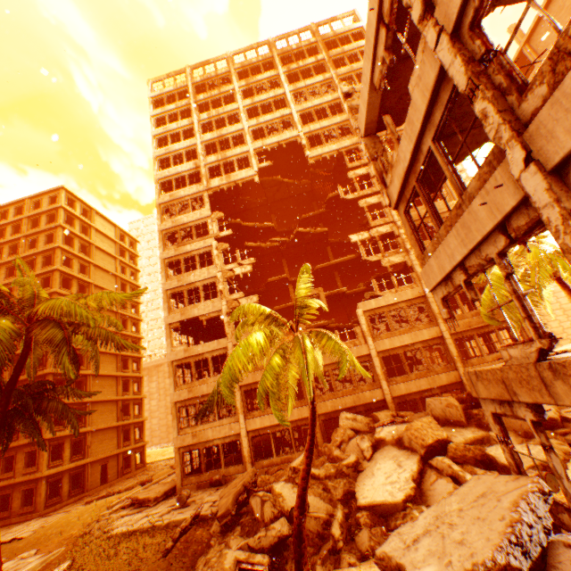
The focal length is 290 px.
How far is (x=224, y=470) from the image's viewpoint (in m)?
19.1

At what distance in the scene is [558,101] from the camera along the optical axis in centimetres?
334

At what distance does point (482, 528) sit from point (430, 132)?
25.2ft

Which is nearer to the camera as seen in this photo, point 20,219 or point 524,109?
point 524,109

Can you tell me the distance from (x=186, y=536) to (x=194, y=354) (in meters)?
11.5

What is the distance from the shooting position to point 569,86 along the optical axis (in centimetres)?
319

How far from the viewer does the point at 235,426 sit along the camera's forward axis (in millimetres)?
19766

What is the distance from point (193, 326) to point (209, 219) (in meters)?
9.94

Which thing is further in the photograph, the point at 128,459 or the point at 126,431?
the point at 126,431

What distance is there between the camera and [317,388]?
26.4 metres

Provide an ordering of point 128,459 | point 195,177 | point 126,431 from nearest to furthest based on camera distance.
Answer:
point 195,177 → point 128,459 → point 126,431

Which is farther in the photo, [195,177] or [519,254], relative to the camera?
[195,177]

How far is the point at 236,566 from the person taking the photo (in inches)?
308

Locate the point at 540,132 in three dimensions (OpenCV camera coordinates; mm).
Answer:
(3278, -1969, 3674)

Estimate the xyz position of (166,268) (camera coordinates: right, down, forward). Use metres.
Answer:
(-10.45, -1.53, 25.05)

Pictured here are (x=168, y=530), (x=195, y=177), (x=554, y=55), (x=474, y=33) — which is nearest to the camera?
(x=554, y=55)

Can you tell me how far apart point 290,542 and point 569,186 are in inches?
459

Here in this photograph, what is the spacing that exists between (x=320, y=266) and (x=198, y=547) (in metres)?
21.9

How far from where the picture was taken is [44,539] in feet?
60.3

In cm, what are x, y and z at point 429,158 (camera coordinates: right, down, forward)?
(346, -305, 686)

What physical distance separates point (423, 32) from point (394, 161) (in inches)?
139

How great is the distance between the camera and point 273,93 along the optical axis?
29672mm

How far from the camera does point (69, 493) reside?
28062 mm
